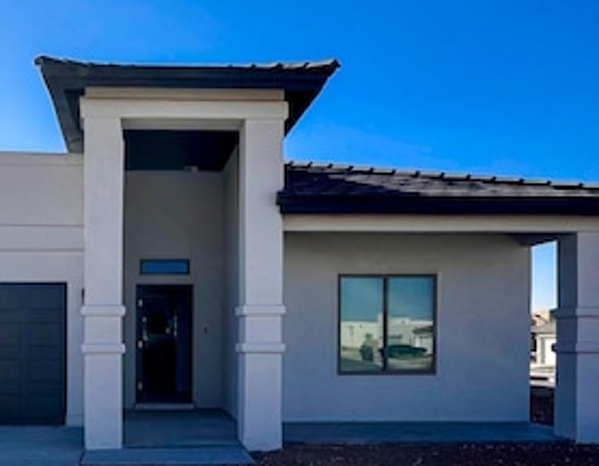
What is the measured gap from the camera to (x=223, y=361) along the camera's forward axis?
43.4ft

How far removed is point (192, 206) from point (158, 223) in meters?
0.71

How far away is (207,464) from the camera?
8528mm

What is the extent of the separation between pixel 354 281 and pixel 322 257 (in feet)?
2.22

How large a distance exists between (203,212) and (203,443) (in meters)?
5.04

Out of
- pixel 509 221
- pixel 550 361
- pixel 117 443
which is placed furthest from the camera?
pixel 550 361

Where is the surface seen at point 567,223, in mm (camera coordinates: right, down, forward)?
(3599, -89, 11030)

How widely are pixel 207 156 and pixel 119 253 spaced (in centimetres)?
362

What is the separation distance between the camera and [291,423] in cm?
1179

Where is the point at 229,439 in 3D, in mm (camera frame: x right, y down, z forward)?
(-970, 2845, 10121)

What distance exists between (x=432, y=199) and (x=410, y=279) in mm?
2621

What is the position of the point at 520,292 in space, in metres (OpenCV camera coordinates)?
(3.57, 1.02, 13.05)

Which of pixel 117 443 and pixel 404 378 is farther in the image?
pixel 404 378

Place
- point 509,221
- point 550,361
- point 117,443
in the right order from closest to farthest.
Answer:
1. point 117,443
2. point 509,221
3. point 550,361

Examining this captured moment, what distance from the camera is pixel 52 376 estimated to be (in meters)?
11.4

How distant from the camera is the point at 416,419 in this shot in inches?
489

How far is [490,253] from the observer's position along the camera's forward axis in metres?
13.0

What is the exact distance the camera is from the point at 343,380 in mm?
12294

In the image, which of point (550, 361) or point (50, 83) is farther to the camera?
point (550, 361)

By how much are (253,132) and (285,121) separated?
28.7 inches

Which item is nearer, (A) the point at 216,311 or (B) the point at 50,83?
(B) the point at 50,83

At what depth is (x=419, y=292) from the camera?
503 inches

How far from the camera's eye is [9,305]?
37.5 feet
